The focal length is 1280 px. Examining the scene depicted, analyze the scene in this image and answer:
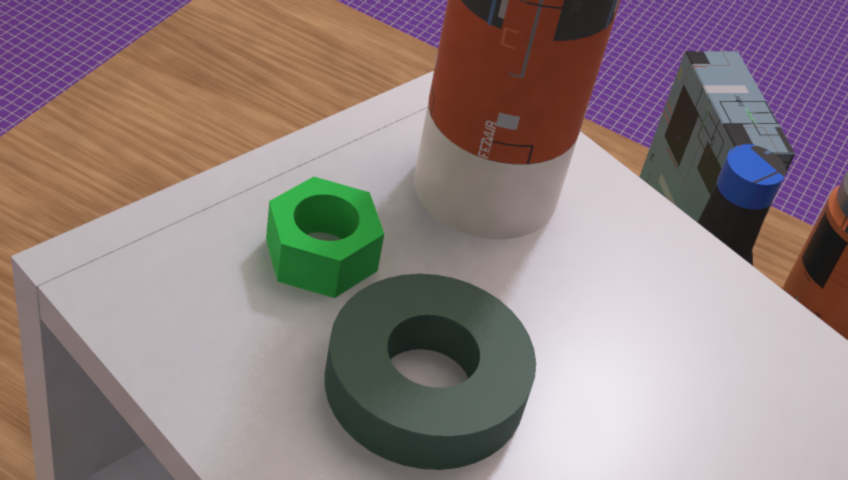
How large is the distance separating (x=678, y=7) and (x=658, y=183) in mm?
1965

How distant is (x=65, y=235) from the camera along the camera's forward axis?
47.3cm

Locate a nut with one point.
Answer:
(328, 217)

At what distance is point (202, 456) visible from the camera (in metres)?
0.415

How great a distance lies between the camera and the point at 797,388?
1.556 feet

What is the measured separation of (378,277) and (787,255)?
545mm

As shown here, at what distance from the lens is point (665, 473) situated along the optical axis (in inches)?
17.24

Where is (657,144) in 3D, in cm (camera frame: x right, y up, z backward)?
(15.0, 6.1, -82.4)

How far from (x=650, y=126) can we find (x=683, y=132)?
164.0 centimetres

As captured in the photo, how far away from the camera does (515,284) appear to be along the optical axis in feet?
1.609

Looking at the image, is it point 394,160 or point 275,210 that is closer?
point 275,210

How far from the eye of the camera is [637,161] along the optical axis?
3.270ft

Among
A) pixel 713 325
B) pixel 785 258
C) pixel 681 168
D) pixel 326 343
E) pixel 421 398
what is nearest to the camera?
pixel 421 398

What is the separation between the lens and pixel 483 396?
42.5 centimetres

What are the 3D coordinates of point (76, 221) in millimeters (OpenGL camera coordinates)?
(-234, 12, -864)

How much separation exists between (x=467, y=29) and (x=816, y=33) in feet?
7.959

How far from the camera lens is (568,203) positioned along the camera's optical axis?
527 millimetres

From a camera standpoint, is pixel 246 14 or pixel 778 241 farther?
pixel 246 14
